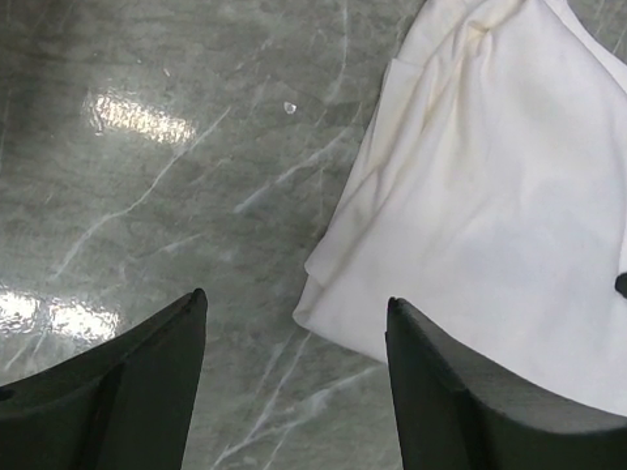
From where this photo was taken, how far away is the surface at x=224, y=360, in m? 0.302 m.
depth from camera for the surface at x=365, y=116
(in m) 0.304 m.
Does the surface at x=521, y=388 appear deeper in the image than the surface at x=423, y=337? No.
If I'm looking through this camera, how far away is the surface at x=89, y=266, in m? 0.276 m.
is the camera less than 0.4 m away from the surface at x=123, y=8 Yes.
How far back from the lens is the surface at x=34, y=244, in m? 0.267 m.
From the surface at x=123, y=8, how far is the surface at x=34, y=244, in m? 0.131 m.
